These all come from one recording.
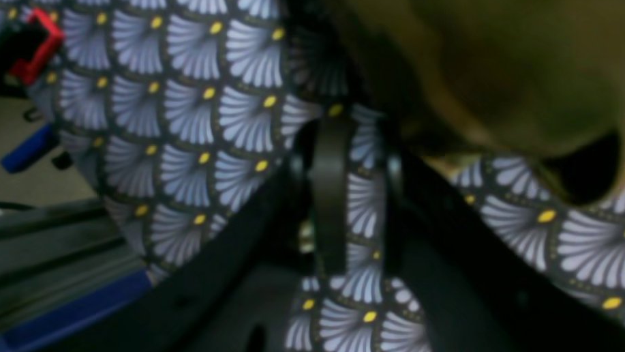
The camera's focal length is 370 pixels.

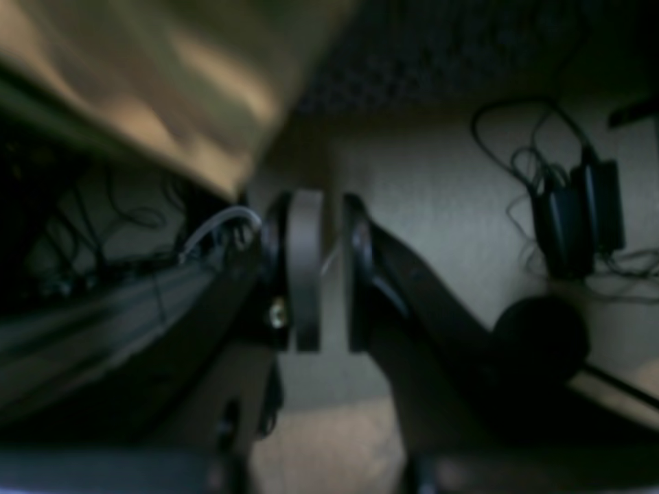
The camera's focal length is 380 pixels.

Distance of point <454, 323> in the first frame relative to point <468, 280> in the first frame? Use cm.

1.3 centimeters

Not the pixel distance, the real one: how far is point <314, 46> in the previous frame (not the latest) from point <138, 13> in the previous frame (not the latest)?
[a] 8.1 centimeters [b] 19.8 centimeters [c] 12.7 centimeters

a

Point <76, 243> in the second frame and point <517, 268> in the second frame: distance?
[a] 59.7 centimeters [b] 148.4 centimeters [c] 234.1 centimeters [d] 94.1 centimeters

d

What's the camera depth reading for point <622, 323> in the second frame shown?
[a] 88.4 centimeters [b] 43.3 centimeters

a

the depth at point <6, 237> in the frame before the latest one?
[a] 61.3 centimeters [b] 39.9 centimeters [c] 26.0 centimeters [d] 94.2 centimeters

c

